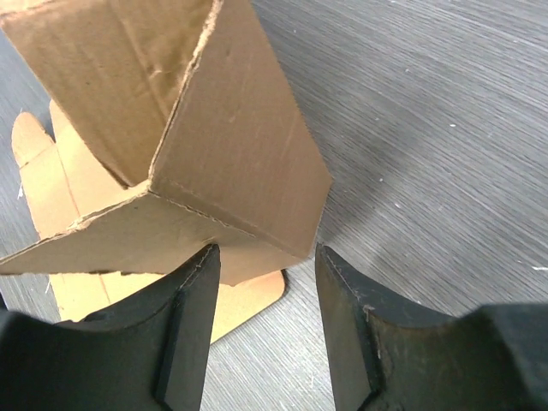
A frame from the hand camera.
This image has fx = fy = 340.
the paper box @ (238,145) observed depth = 119mm
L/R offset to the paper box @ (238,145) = 9mm to the left
